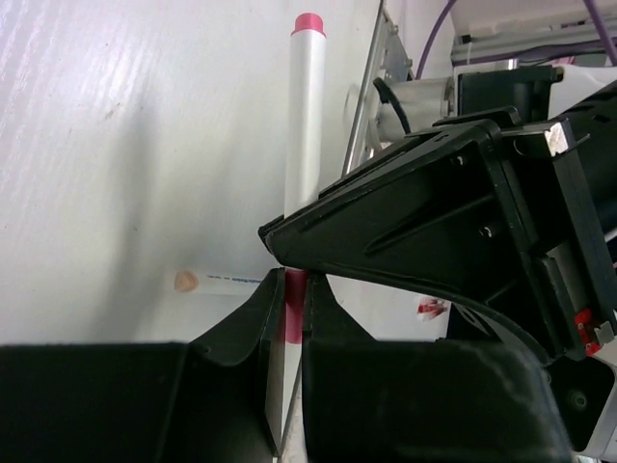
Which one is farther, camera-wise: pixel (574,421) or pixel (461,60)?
Pixel (461,60).

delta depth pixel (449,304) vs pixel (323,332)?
746 mm.

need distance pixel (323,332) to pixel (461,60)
739 mm.

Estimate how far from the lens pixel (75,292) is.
174 mm.

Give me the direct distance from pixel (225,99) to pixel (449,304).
731 mm.

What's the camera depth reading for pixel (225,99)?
242 mm.

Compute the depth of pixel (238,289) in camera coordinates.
267 mm.

